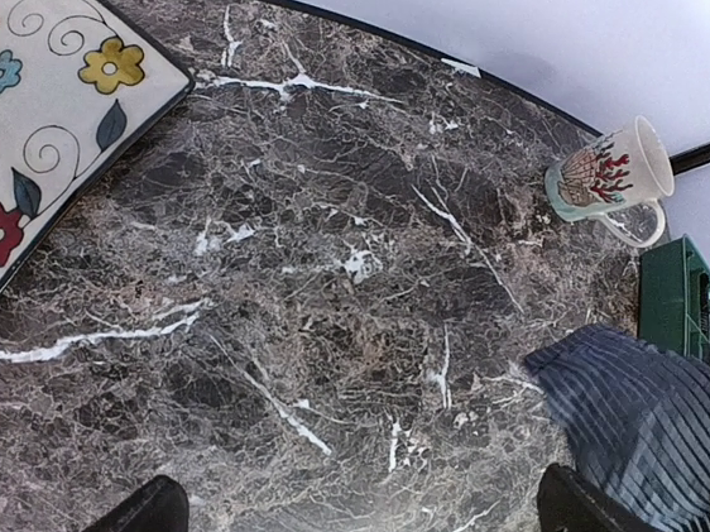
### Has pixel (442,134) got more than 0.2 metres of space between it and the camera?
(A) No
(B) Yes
B

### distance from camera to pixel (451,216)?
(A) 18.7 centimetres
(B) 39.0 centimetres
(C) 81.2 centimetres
B

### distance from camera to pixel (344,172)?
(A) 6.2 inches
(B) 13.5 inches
B

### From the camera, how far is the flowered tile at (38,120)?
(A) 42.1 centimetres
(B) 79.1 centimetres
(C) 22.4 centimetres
C

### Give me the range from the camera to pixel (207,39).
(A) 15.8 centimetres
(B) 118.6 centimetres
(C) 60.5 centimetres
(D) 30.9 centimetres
D

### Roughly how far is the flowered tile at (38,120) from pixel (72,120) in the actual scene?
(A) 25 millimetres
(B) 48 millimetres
A

